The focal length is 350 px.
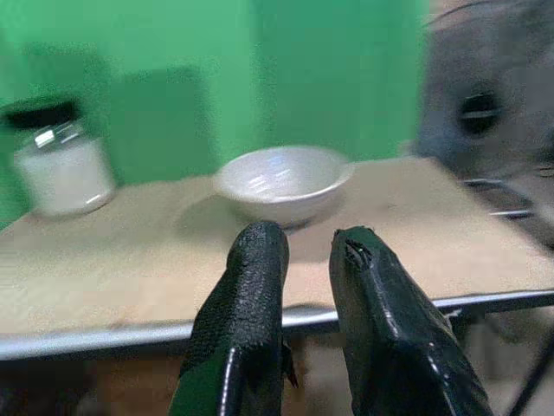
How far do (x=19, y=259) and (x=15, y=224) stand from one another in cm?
11.2

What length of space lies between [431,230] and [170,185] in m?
0.40

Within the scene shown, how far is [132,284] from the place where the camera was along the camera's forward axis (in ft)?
1.20

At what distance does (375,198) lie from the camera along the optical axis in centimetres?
47.6

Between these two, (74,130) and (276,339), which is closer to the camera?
(276,339)

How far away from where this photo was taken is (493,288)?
0.31 m

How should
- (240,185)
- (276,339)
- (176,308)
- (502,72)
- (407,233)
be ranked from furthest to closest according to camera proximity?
(502,72)
(240,185)
(407,233)
(176,308)
(276,339)

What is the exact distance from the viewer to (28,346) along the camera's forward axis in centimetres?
31.4

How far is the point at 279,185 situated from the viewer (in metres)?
0.50

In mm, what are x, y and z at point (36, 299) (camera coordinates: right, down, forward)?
(-254, 96, 364)

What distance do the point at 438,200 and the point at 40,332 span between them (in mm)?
463

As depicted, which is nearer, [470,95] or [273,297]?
[273,297]

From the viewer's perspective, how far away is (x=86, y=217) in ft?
1.71

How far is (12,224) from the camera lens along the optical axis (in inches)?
20.40

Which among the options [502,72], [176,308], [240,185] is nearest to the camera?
[176,308]

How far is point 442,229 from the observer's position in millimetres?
394

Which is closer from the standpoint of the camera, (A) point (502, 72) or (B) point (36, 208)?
(B) point (36, 208)

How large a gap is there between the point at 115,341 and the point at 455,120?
2.826ft

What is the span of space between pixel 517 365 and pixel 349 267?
1028mm

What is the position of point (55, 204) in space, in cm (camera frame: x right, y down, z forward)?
(-32.8, -0.4, 51.1)

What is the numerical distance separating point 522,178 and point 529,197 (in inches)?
2.72

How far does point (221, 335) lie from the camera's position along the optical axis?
6.0 cm

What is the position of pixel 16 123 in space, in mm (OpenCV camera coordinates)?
(-348, -110, 461)
